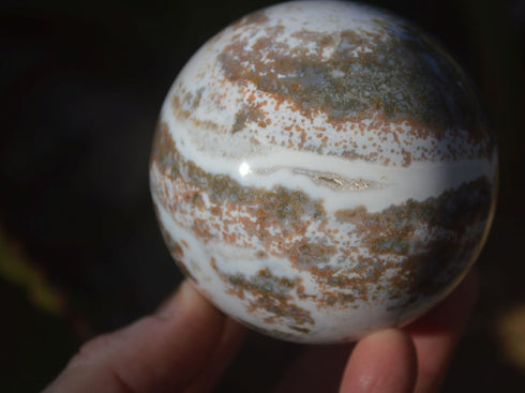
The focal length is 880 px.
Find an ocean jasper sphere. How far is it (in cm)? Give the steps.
Pixel: (324, 170)
Endpoints: (173, 87), (475, 257)
Span in the image = √((475 − 173)² + (257 − 87)²) = 347 px
True span ≈ 7.0 cm
Distance from the camera = focal length × true span / span in the image = 880 × 7.0 / 347 = 17.8 cm
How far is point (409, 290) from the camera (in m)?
0.182
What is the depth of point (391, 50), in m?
0.181
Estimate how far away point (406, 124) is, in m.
0.174
